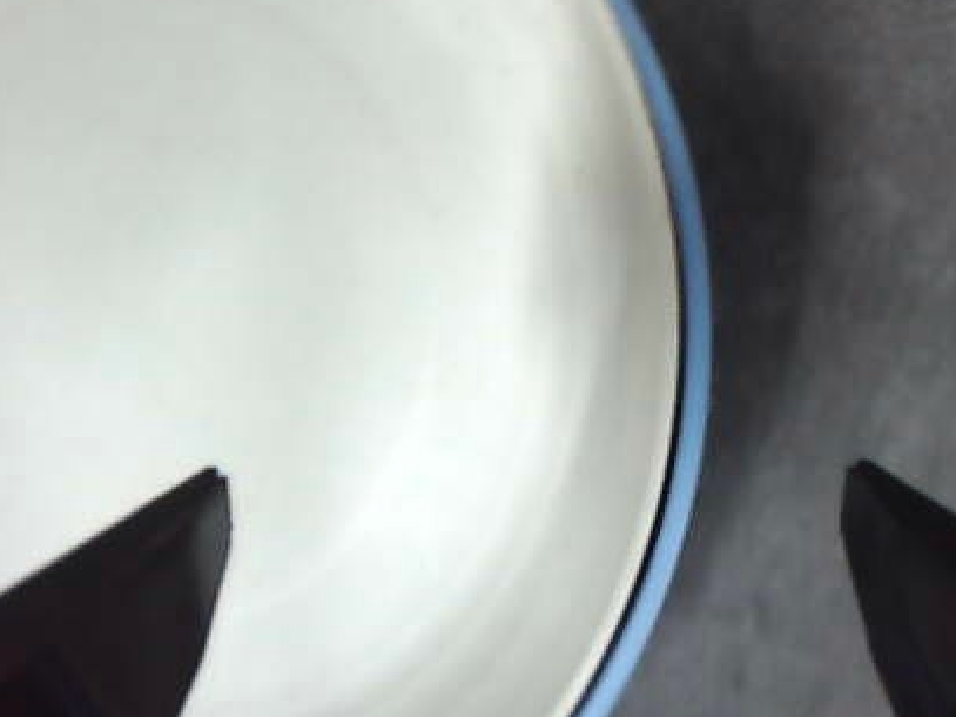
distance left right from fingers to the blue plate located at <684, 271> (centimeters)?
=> right by 2 cm
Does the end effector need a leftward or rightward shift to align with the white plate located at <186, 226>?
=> left
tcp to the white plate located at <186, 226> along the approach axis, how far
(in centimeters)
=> approx. 9 cm
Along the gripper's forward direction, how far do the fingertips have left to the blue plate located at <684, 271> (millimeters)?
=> approx. 32 mm
